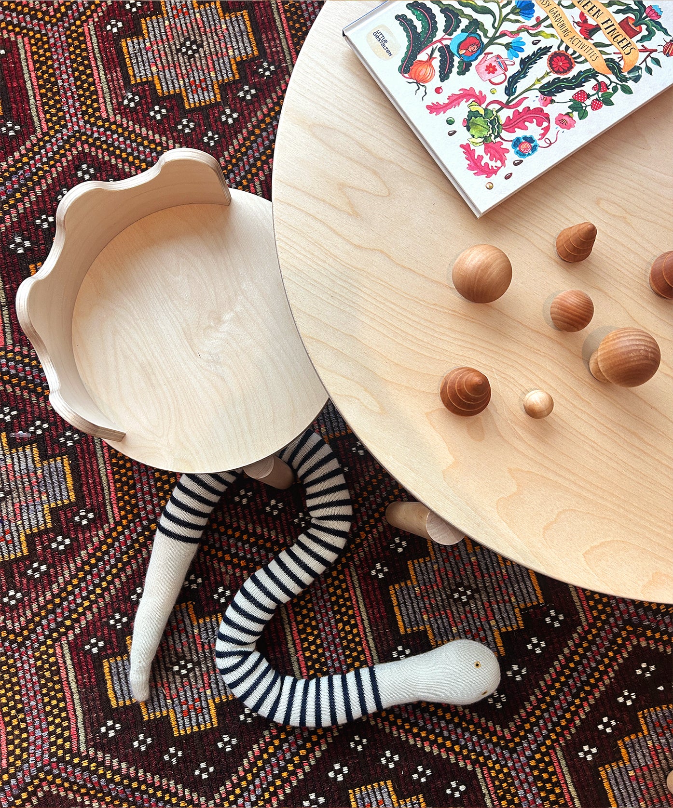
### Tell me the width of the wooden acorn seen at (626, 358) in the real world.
I'd say 5.1 centimetres.

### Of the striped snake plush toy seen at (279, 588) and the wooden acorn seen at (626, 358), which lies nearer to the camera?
Closer: the wooden acorn

